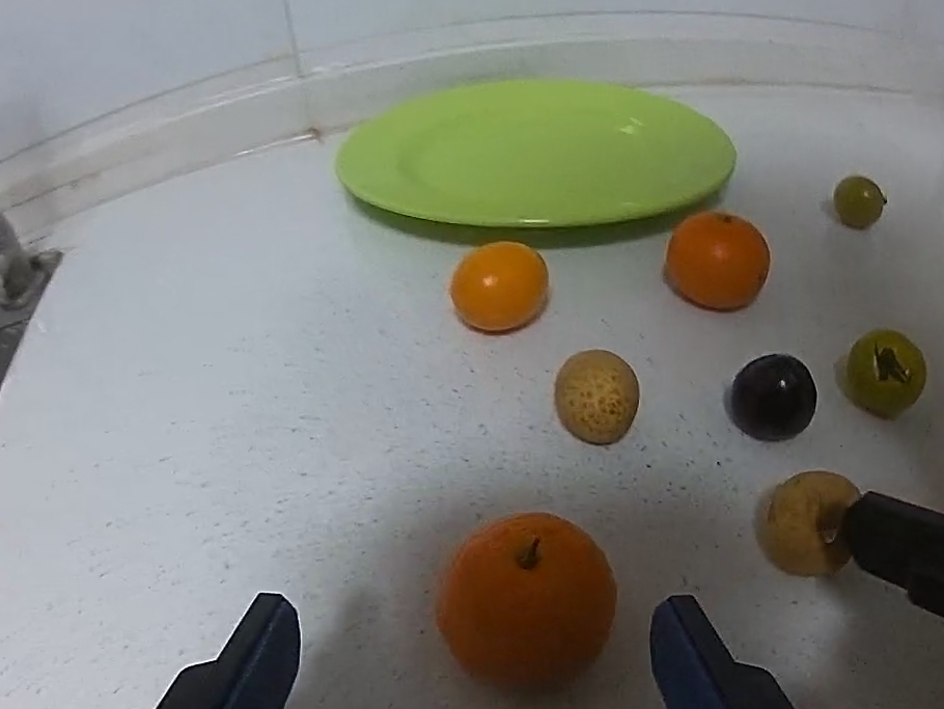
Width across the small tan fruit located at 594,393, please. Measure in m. 0.025 m
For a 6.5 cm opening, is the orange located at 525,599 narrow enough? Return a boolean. True
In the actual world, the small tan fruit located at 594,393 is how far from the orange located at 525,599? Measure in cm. 7.5 cm
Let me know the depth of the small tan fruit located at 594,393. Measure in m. 0.179 m
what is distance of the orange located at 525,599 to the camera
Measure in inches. 4.9 in
